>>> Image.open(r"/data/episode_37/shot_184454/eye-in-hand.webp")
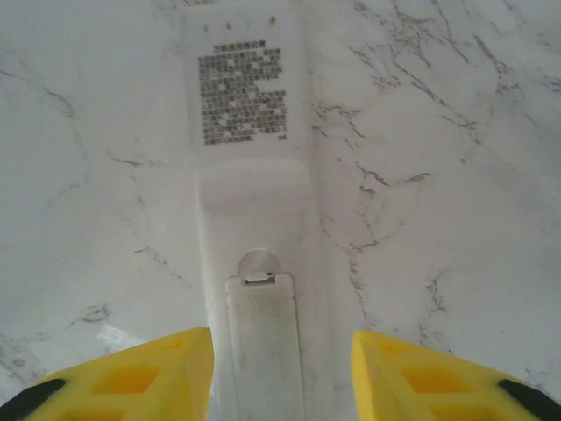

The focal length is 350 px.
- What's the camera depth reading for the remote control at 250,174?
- 13.1cm.
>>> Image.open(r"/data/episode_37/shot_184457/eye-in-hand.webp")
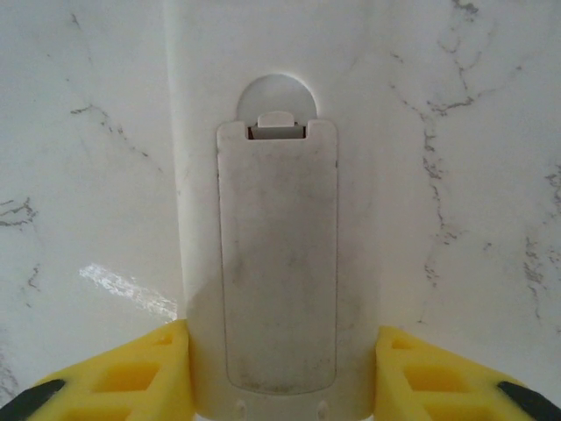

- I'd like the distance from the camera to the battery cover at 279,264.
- 7.4cm.
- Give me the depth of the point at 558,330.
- 9.7cm.
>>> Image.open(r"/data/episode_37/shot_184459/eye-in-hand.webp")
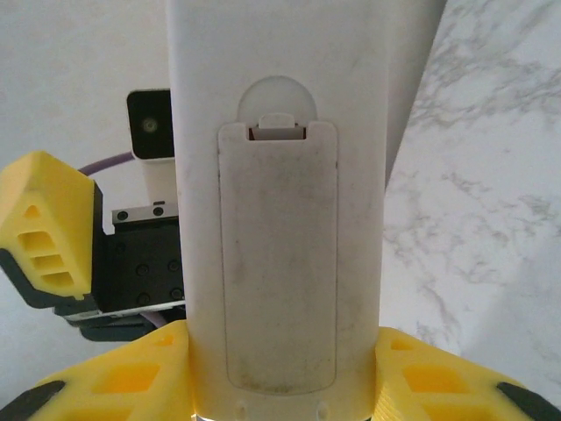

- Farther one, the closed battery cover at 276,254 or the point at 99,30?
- The point at 99,30.
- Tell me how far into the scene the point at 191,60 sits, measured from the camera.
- 7.1cm.
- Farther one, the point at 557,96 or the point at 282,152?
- The point at 557,96.
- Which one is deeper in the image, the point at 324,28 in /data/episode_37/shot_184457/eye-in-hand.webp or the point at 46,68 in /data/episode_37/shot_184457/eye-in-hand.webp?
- The point at 46,68 in /data/episode_37/shot_184457/eye-in-hand.webp.
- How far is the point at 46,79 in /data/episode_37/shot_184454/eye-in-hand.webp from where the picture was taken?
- 15.4cm.
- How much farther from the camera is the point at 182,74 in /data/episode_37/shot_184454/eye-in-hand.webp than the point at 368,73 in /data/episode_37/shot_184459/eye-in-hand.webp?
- 8.0cm.
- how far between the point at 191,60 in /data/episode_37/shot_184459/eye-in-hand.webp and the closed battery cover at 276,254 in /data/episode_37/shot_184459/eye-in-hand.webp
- 4.4cm.
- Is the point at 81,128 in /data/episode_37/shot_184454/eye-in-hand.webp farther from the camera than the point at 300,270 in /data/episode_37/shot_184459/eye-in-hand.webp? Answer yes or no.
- Yes.
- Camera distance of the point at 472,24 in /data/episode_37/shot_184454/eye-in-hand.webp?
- 14.2cm.
